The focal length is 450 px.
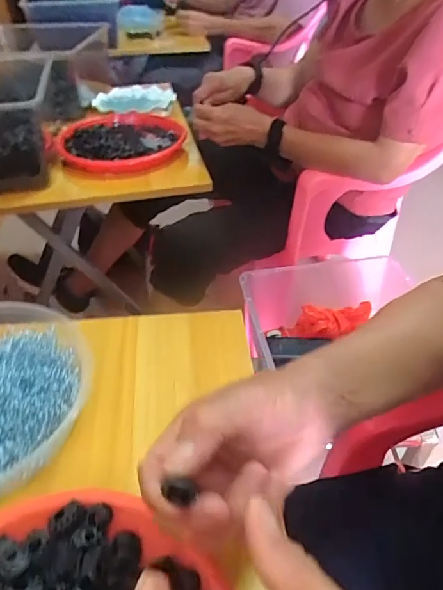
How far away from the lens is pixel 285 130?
2.433 feet

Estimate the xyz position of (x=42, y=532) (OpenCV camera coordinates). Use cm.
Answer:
(-11.1, 14.8, 27.7)

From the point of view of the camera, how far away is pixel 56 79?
41.56 inches

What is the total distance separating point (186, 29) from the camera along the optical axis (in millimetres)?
1535

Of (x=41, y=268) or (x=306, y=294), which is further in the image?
(x=41, y=268)

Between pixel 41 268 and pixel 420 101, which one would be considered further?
pixel 41 268

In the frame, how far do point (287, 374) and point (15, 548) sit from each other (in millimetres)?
190

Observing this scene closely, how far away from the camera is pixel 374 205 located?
89.0 cm

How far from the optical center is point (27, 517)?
28.5cm

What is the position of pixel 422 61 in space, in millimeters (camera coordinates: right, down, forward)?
(280, -325, 622)

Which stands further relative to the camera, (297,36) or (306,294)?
(297,36)

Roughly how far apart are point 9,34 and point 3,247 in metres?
0.558

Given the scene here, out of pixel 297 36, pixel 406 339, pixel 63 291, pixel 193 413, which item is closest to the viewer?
pixel 193 413

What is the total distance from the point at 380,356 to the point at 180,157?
0.589m

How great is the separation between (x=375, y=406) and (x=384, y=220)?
2.208ft

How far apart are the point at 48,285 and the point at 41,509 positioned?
3.007ft

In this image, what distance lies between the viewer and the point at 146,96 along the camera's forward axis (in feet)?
3.397

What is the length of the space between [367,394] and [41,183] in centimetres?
67.0

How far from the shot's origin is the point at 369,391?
0.320 meters

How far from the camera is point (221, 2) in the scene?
77.98 inches

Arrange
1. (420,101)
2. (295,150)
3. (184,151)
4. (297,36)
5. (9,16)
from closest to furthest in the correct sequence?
(420,101)
(295,150)
(184,151)
(297,36)
(9,16)

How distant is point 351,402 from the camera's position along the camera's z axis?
30.6 centimetres

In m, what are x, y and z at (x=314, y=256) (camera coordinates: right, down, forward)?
(0.194, -0.080, 0.932)
